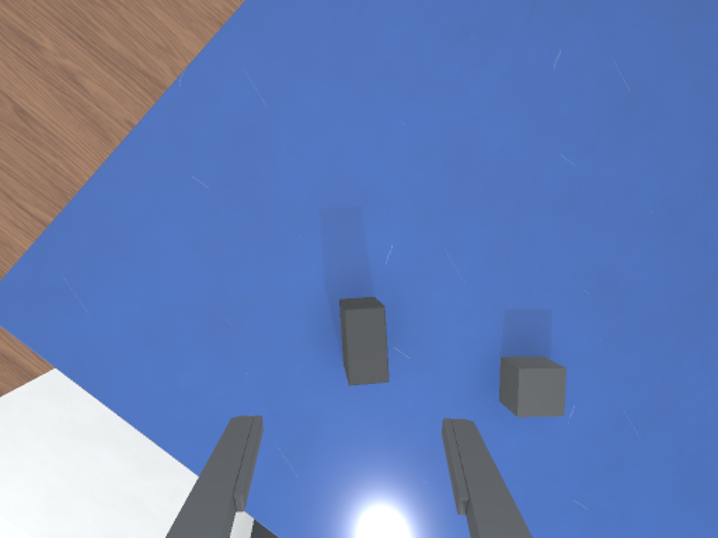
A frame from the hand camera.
Input: Work out how much farther the point at (436,470) lies from the camera than the box at (363,341) does. [centimeters] Leave out the unit.
Output: 8.5
Input: Is the block at (532,387) in excess of 100cm from the lens?
Output: No.
Input: From where the camera sits, does the point at (247,247) lie nearer than the point at (65,44)?
Output: Yes.
Input: What depth does the camera see the point at (307,271) at in centimeters? Leave out the unit.
Output: 46.9
Input: Check whether the distance from the camera to the point at (398,23) is below 30cm.
Output: No.
Input: Tell me the distance from the viewpoint to the point at (680,384). [centimeters] Leave out the unit.
Output: 51.4
Input: I want to know how far the point at (509,292) is from the camera. [centimeters] Leave out the unit.
Output: 48.9
